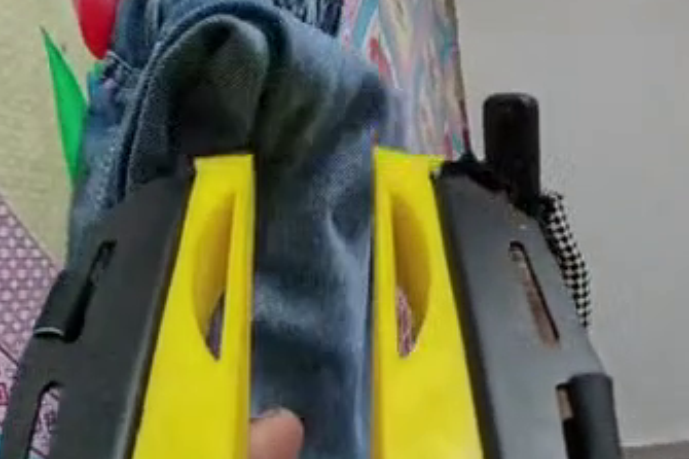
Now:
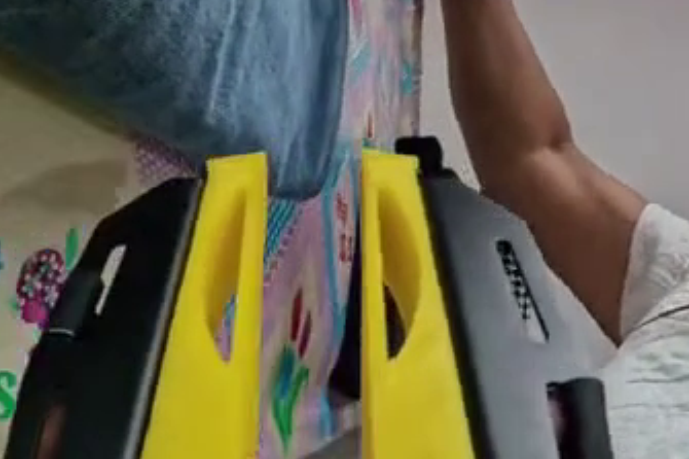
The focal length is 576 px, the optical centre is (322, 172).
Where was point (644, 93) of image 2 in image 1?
out of view
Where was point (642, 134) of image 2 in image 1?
out of view
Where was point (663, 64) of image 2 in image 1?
out of view
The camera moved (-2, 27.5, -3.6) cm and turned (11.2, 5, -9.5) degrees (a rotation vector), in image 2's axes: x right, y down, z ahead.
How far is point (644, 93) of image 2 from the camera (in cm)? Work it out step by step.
Match in image 1: out of view, so can't triangulate
Depth ≈ 164.3 cm
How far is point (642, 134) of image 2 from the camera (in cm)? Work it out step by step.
Match in image 1: out of view, so can't triangulate
Depth ≈ 160.9 cm
